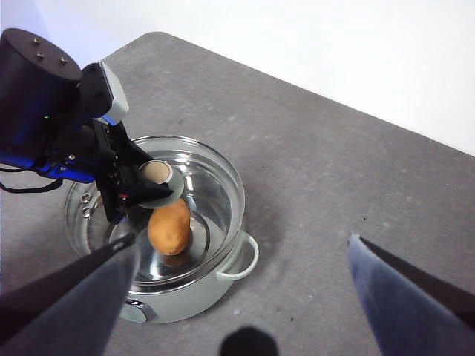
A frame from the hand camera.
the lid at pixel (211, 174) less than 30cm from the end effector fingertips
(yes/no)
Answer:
no
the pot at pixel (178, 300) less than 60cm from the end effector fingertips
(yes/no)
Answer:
yes
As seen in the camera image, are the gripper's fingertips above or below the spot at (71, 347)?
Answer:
above
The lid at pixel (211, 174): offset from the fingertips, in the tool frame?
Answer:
left 4.9cm / down 11.5cm / forward 37.7cm
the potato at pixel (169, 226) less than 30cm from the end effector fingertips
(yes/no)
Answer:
no
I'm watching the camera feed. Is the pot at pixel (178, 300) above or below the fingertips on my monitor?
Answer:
below
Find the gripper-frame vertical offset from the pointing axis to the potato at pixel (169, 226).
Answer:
down 17.8cm
